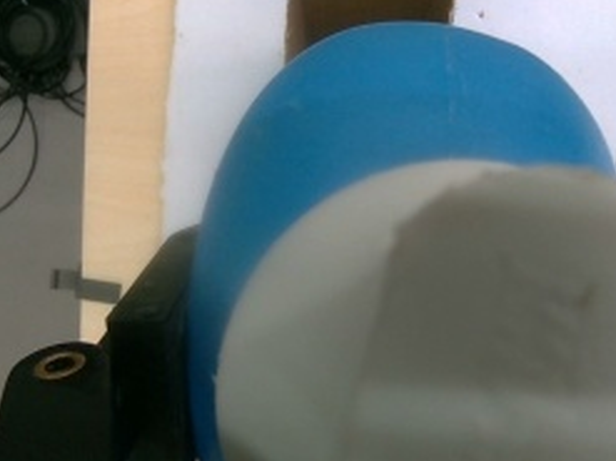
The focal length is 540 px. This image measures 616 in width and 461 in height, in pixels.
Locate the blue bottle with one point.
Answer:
[390,175]

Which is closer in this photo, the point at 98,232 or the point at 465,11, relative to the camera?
the point at 465,11

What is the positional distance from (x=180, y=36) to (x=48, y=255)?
3.161 ft

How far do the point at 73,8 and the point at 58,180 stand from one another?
0.396 meters

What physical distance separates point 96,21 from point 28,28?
2.897 feet

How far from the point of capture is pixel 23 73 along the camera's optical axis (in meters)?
1.254

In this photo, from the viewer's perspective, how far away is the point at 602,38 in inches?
17.99

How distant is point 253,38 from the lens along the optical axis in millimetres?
493

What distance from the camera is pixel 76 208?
4.179 feet

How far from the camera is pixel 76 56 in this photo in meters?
1.238

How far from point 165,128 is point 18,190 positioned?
0.952 m

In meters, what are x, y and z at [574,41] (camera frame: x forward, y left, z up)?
(0.459, -0.231, 0.164)

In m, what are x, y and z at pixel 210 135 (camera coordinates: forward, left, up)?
(0.502, 0.090, 0.088)

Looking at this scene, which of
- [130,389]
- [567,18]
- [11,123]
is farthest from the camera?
[11,123]

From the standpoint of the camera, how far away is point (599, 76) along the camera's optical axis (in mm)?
459

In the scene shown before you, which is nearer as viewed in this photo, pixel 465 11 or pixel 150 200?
pixel 465 11

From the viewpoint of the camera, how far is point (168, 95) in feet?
1.664

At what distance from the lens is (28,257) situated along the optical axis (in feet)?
4.241
